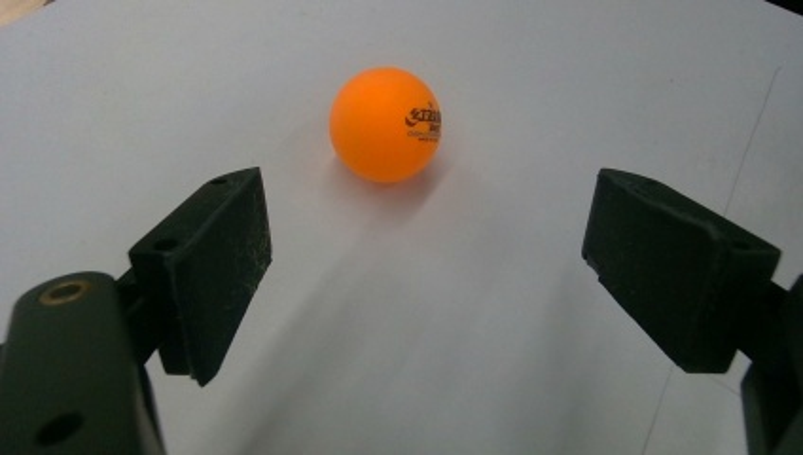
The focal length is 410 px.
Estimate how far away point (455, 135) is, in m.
0.175
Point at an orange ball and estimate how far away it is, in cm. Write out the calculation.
Position in the image: (385, 110)
Endpoints: (385, 69), (385, 181)
Apparent size = 181 − 69 = 112 px
Real size ≈ 3.6 cm
Distance from the camera = focal length × real size ÷ apparent size = 410 × 3.6 ÷ 112 = 13.2 cm
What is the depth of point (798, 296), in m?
0.064
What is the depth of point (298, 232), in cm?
14.6
